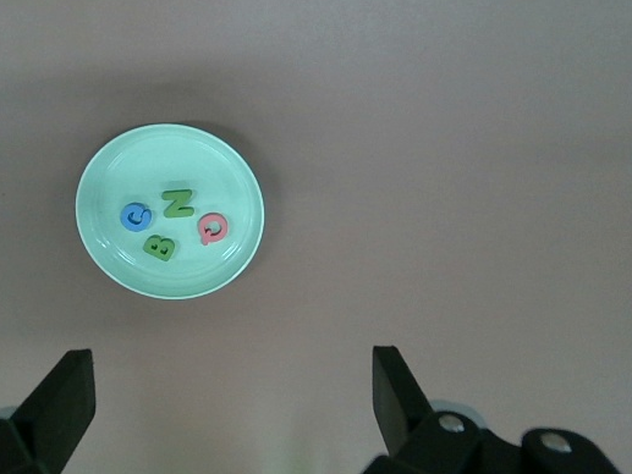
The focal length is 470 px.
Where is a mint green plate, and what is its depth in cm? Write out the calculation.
Position in the image: (165, 252)
Edge pixels: (76, 211), (263, 211)
Apparent span = 263 - 76 = 187 px
True span ~ 19.7 cm
Distance = focal length * true span / apparent span = 470 * 19.7 / 187 = 49.5 cm
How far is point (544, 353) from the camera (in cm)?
59.9
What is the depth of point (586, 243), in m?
0.55
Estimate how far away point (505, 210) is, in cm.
53.8
